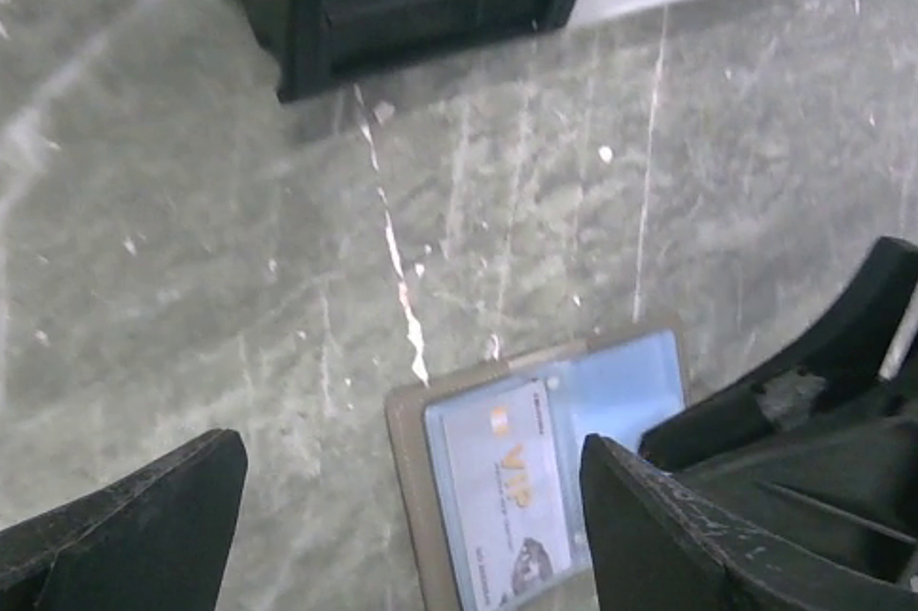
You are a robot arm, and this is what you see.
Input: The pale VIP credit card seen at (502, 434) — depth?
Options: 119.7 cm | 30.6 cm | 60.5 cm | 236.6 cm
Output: 30.6 cm
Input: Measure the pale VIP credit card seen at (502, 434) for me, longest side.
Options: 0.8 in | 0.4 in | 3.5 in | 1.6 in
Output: 3.5 in
